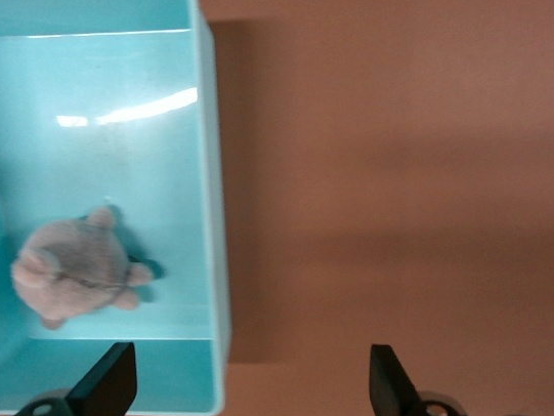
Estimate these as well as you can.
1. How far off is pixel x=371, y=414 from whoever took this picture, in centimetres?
43 centimetres
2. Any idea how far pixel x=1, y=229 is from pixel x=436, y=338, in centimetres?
45 centimetres
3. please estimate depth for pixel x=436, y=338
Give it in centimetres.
40 centimetres
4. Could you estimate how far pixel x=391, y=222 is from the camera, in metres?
0.38 metres
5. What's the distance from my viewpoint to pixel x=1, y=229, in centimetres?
39 centimetres
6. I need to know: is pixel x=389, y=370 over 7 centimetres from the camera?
yes
